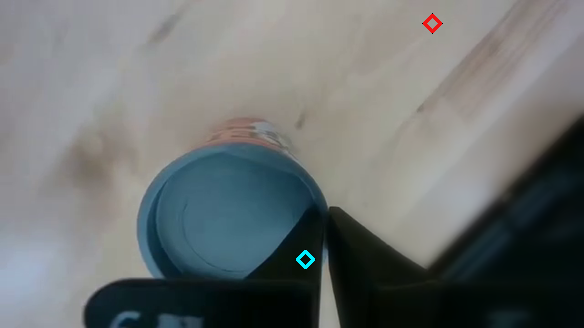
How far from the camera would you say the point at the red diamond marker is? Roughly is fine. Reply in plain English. In this image, the depth of the point at the red diamond marker is roughly 7 inches.
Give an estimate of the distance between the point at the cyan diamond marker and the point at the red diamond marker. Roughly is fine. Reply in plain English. Straight-line distance, the point at the cyan diamond marker to the point at the red diamond marker: 7 inches.
